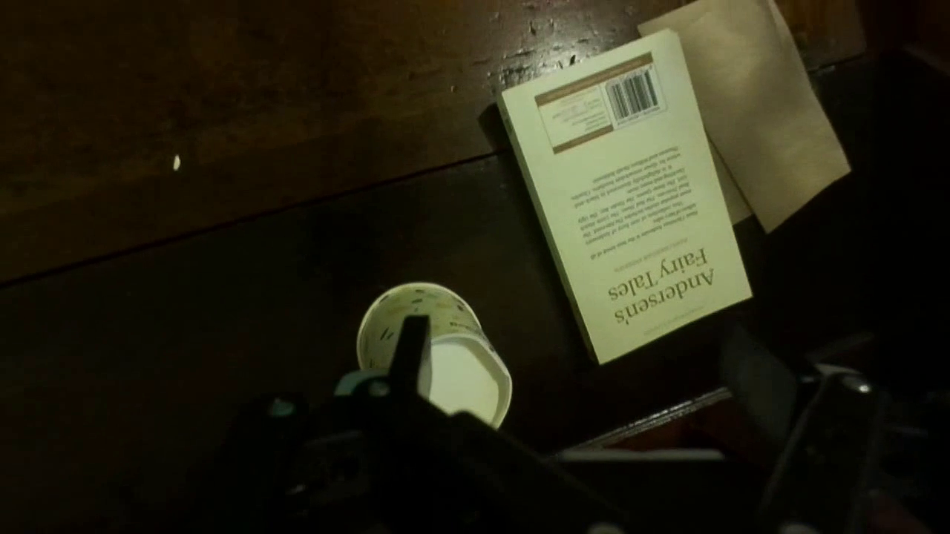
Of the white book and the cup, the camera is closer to the cup.
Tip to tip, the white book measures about 19.5cm.
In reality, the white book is 13.0cm wide.
